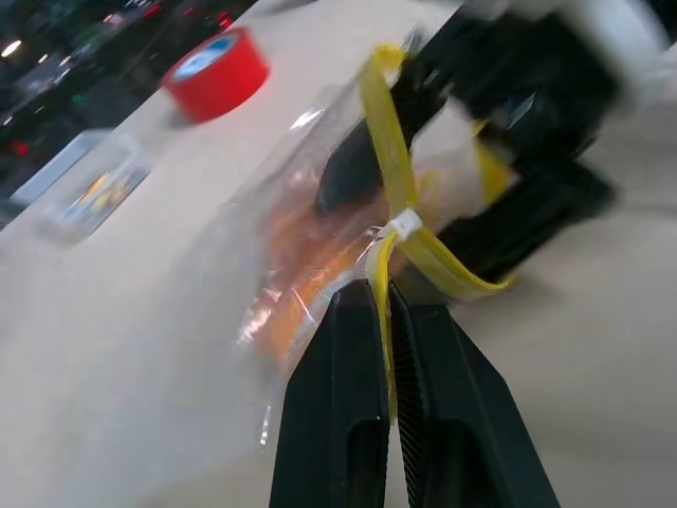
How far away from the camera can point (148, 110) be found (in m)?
0.542

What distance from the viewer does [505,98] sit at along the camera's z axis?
117 millimetres

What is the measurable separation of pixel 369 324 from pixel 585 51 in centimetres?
8.7

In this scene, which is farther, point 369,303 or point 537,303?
point 537,303

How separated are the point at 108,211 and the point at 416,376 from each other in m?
0.387

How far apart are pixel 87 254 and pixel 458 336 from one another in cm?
36.0

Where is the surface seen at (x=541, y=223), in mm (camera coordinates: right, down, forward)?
(57, -10, 118)

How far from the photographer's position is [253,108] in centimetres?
39.5

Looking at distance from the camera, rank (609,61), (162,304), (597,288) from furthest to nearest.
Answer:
(162,304), (597,288), (609,61)

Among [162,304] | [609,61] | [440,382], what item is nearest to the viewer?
[440,382]

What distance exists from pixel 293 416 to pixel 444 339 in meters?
0.027

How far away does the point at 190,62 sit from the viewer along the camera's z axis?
445 millimetres

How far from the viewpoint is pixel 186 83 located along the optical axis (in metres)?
0.399

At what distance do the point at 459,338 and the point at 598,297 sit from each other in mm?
97

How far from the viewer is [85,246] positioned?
36.0 centimetres

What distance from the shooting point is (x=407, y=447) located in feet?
0.225

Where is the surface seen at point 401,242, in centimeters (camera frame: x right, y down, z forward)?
(1.5, -0.4, 9.8)

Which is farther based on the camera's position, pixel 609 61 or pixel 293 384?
pixel 609 61

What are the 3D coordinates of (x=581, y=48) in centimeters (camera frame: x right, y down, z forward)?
(5.9, -5.2, 10.1)

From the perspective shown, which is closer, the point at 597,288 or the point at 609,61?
the point at 609,61

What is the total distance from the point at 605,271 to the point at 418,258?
8.6 centimetres

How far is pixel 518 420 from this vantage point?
60 mm

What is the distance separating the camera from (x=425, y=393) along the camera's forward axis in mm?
62
